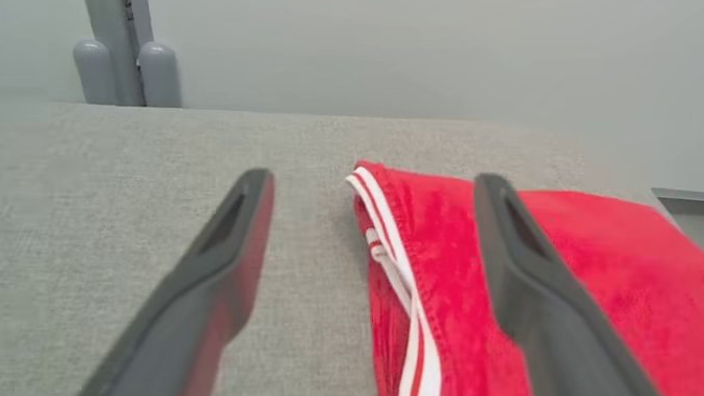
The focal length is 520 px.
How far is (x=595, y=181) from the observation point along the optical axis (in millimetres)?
349

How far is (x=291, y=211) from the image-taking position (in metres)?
0.288

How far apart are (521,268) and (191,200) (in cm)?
23.2

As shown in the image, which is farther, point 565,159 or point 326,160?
point 565,159

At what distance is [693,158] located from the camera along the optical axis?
747mm

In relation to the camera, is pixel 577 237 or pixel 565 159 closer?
pixel 577 237

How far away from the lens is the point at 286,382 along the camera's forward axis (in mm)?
221

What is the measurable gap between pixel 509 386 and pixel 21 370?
0.194 meters

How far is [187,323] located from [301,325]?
0.560 ft

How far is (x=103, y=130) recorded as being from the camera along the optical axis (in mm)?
325

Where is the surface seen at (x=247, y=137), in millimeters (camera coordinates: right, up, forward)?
(-68, 40, 335)

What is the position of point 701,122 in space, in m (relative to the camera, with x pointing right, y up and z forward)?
(0.500, 0.108, 0.691)

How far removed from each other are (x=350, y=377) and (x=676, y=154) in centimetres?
72.7

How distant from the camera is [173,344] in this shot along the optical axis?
0.232ft

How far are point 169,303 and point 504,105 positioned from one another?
646 millimetres

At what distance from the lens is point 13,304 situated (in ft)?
0.753

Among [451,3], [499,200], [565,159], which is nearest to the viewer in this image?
[499,200]

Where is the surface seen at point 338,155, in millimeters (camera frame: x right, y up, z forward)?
(-8, 28, 331)

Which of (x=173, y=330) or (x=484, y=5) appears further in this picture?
(x=484, y=5)

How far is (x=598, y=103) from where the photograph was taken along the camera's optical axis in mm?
665

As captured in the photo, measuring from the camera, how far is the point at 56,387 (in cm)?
20.8

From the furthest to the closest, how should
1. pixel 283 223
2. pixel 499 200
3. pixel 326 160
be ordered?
1. pixel 326 160
2. pixel 283 223
3. pixel 499 200

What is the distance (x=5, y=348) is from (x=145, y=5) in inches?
17.15
